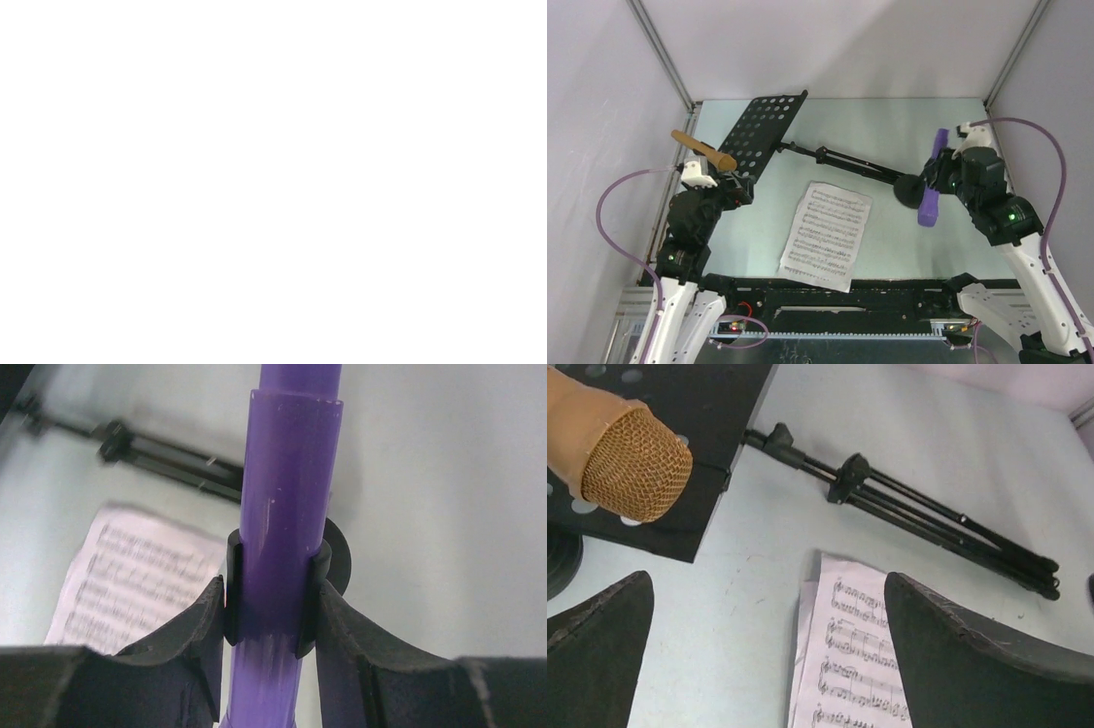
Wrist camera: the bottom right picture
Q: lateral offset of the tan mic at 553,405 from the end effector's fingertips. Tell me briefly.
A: Roughly 0.085 m to the left.
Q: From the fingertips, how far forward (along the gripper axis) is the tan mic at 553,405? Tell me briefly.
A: 0.063 m along the approach axis.
